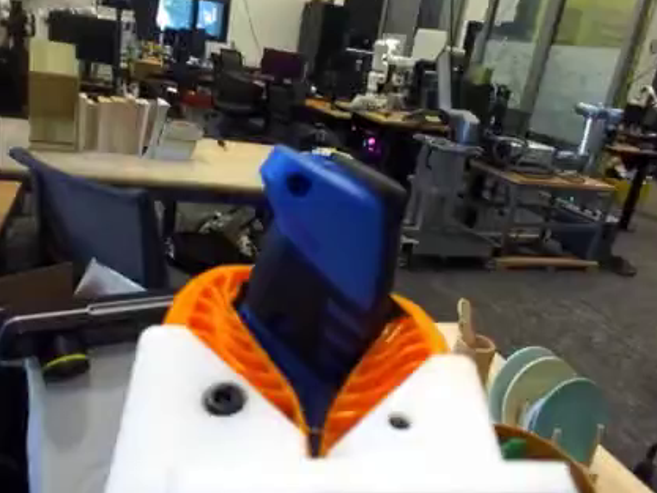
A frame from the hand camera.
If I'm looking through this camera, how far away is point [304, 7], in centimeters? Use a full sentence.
Seen from the camera, point [304, 7] lies at a depth of 558.5 cm.
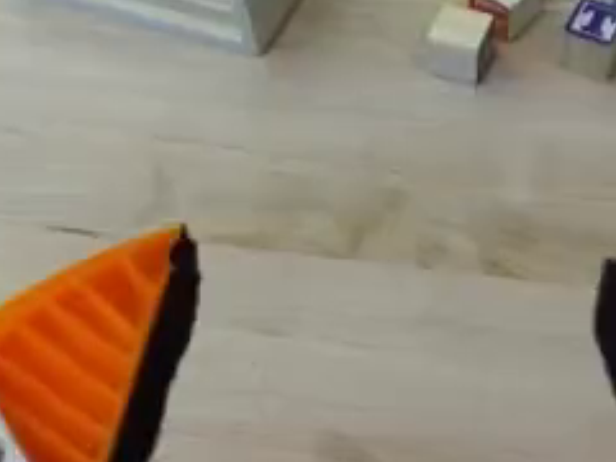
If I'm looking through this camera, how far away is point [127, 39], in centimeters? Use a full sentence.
Seen from the camera, point [127, 39] lies at a depth of 57.7 cm.
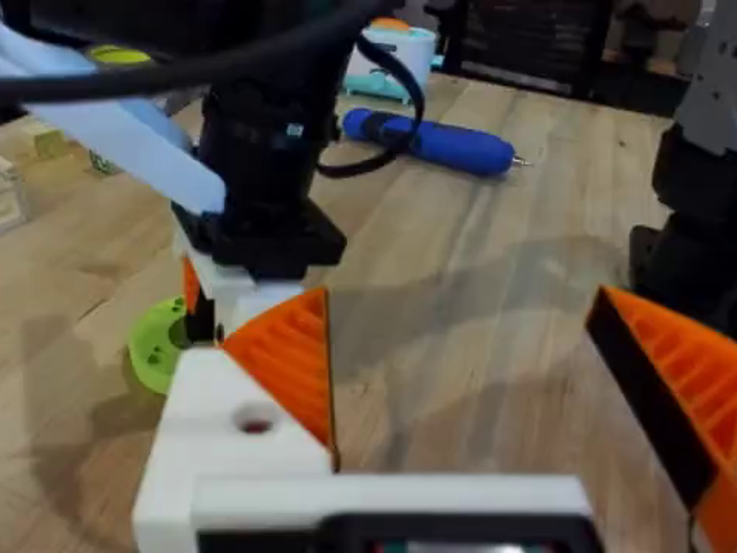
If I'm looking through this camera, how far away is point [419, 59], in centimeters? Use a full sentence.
Seen from the camera, point [419, 59] lies at a depth of 78.3 cm.
